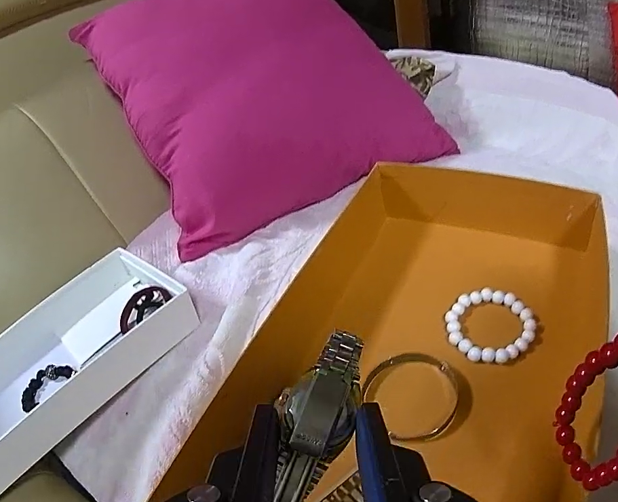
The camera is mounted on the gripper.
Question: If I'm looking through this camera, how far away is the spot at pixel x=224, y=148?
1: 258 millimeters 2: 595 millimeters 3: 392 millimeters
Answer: 3: 392 millimeters

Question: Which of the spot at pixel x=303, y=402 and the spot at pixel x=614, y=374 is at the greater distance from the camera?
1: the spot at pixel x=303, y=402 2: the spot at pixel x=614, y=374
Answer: 2: the spot at pixel x=614, y=374

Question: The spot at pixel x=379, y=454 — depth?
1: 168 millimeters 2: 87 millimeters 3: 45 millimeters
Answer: 2: 87 millimeters

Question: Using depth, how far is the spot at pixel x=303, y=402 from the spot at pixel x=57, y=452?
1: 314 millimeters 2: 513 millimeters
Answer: 1: 314 millimeters

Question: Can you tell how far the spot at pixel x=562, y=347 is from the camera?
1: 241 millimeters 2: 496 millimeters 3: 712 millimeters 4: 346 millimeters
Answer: 1: 241 millimeters

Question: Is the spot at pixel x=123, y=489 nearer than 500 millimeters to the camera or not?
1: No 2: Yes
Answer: 2: Yes

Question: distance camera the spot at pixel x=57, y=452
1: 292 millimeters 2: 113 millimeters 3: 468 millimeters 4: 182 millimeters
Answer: 1: 292 millimeters

